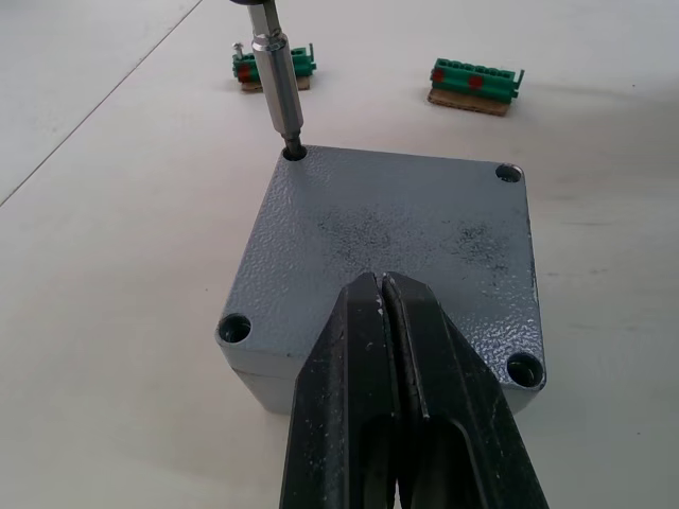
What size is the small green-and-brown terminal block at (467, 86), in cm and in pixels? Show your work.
Actual size ≈ 4.6 cm
Opposite edges: (432, 81), (517, 93)
Apparent size = √((517 - 432)² + (93 - 81)²) = 86 px
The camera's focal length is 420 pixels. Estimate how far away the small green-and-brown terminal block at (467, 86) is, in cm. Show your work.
Depth = focal length × actual size / apparent size = 420 × 4.6 / 86 = 22.5 cm
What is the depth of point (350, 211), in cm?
11.7
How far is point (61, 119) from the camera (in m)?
0.233
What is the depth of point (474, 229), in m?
0.113
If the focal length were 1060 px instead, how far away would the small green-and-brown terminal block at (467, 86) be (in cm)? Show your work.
Depth = focal length × actual size / apparent size = 1060 × 4.6 / 86 = 56.7 cm
